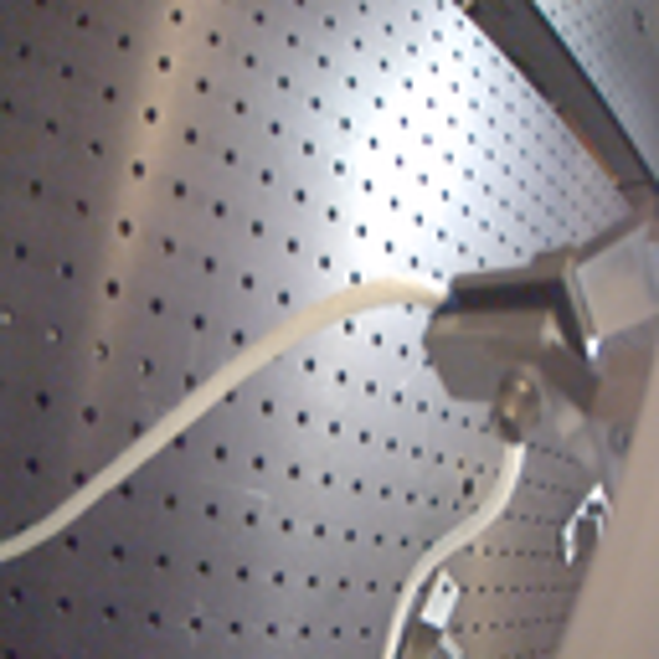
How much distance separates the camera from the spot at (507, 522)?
It's 44.3 centimeters away.

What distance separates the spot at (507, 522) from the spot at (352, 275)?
Just about 22.3 centimeters.

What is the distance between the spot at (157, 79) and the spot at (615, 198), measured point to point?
approx 55.5 centimeters

